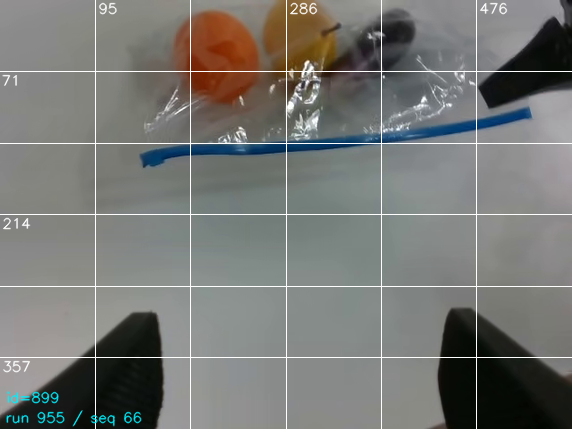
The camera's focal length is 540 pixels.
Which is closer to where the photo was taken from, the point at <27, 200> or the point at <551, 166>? The point at <27, 200>
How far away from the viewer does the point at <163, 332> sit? 38.5 cm
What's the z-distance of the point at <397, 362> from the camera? 39.6 cm
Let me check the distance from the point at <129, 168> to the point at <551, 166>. 38.6 cm
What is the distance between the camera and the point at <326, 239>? 44.2 cm
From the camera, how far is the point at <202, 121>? 47.5 cm
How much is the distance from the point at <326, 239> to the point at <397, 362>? 11.0 cm
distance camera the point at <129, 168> 44.9 cm
